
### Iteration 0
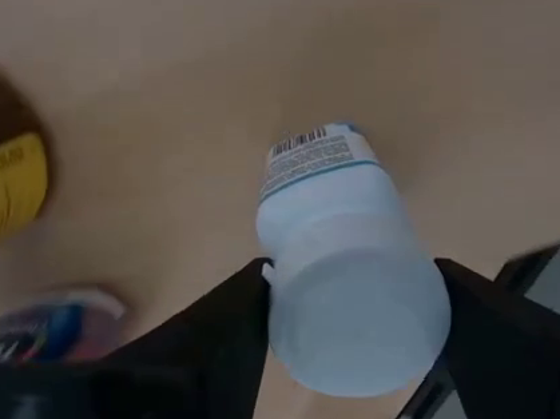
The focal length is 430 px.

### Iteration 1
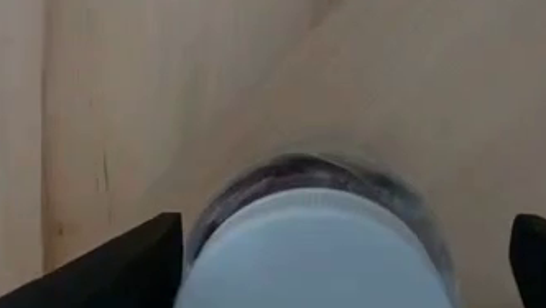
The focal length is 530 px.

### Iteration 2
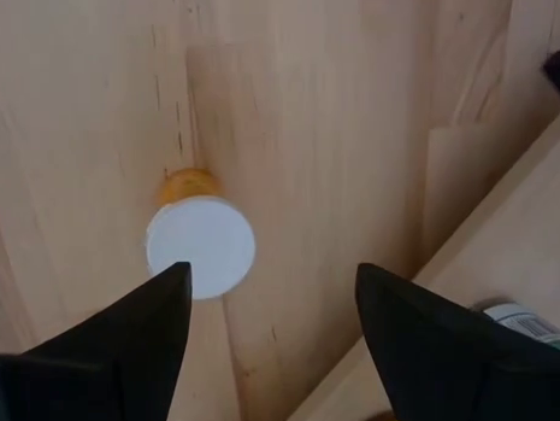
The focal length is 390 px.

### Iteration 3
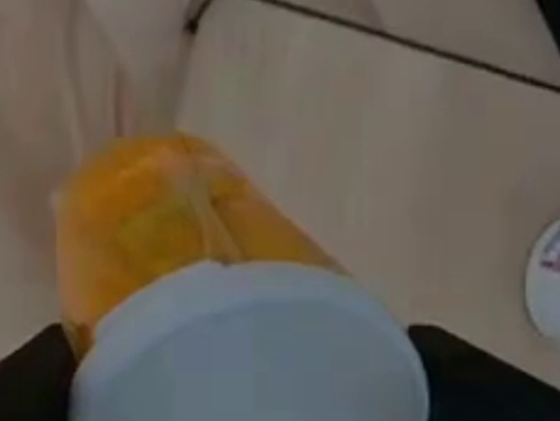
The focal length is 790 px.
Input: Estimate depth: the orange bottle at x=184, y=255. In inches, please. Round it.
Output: Close to 4 inches.
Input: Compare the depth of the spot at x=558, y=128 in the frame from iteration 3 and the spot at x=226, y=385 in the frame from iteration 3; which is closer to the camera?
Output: Looks like the spot at x=226, y=385 in the frame from iteration 3.
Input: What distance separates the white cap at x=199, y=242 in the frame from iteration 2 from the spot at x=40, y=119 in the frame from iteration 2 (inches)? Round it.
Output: My estimate is 4 inches.
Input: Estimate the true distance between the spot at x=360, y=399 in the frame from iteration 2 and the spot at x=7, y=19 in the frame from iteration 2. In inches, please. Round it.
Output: I'd say 11 inches.
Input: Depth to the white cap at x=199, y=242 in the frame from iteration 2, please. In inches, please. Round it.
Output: 6 inches from the camera.
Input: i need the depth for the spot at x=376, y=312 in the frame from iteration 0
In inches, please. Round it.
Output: The camera is 3 inches from the spot at x=376, y=312 in the frame from iteration 0.
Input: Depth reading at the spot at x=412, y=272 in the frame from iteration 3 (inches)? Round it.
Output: About 10 inches.
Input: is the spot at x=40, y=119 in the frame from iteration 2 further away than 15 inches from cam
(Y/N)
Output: N
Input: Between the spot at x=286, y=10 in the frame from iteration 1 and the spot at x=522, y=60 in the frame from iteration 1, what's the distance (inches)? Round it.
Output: Somewhere around 4 inches.
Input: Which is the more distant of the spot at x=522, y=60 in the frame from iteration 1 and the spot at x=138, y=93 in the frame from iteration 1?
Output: I think the spot at x=138, y=93 in the frame from iteration 1.
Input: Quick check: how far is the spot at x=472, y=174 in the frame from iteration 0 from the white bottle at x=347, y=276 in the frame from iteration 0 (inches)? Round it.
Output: It comes to 4 inches.
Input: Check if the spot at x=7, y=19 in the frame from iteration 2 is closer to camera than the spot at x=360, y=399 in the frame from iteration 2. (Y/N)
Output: Y
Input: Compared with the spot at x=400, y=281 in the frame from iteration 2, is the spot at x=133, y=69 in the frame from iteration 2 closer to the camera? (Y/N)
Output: N
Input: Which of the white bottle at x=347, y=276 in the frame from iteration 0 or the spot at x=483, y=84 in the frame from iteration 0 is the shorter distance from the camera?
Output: The white bottle at x=347, y=276 in the frame from iteration 0 is nearer.
